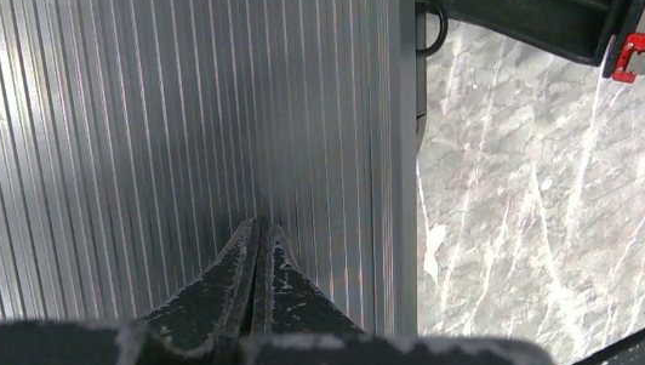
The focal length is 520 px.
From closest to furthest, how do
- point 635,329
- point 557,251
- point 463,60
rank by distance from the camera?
point 463,60, point 557,251, point 635,329

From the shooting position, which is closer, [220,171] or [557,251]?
[220,171]

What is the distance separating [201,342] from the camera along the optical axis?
0.068 meters

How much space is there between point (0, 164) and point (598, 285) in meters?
0.360

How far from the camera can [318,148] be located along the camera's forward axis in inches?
6.11

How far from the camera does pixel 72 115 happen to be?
5.16 inches

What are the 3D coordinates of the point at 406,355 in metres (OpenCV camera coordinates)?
(0.005, 0.011, 0.034)

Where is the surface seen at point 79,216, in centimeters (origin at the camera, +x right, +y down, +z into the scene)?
(-6.6, 0.9, 13.8)

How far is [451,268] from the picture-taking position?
1.016 ft

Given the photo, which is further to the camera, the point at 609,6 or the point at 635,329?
the point at 635,329

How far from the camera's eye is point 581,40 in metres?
0.217

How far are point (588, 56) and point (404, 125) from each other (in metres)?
0.101

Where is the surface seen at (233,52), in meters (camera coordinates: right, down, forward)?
(-0.025, -0.035, 0.141)

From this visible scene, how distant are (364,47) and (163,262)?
0.280 ft

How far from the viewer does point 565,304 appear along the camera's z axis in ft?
1.158

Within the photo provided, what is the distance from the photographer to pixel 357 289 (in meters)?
0.169

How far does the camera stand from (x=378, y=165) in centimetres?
16.3

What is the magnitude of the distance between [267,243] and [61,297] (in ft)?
0.214

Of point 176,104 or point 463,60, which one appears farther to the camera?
point 463,60

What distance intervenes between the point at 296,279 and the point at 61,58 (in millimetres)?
84

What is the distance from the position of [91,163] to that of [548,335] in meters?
0.318

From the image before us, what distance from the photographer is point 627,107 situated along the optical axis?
336 millimetres

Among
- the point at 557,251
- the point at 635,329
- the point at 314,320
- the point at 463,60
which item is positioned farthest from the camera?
the point at 635,329
